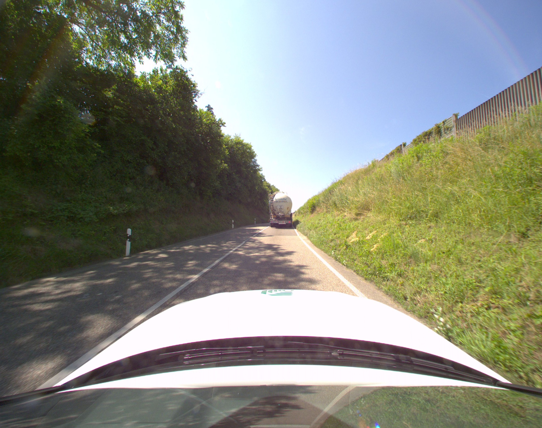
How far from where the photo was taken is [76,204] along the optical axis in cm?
783

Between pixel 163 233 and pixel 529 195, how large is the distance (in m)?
13.5

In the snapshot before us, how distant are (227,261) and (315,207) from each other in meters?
14.1

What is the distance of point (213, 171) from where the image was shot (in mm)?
23488

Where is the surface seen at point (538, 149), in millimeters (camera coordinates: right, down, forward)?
(5951, -1413, 4576)

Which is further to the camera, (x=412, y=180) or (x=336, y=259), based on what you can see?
(x=412, y=180)

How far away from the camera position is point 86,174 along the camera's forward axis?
9387 millimetres

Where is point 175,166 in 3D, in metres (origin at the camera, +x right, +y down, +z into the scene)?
(-7.61, -3.47, 15.56)

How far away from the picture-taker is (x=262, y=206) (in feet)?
175

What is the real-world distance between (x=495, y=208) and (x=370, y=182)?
705 centimetres

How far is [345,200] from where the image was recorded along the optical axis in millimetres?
11042

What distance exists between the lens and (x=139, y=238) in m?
9.46

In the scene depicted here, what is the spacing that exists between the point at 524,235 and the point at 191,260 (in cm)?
773

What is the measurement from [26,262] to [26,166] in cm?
439

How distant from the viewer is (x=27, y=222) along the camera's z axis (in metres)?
6.16

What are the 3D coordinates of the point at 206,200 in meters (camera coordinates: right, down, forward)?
(-7.55, -1.39, 22.54)

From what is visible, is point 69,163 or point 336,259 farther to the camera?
point 69,163

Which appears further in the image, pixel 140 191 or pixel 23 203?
pixel 140 191

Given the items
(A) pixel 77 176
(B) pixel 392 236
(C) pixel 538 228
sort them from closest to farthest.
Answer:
(C) pixel 538 228 < (B) pixel 392 236 < (A) pixel 77 176

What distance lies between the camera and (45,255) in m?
5.83

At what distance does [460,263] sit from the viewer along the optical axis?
3.71m

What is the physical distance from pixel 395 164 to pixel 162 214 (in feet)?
45.6

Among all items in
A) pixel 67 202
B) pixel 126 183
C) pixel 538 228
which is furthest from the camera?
pixel 126 183
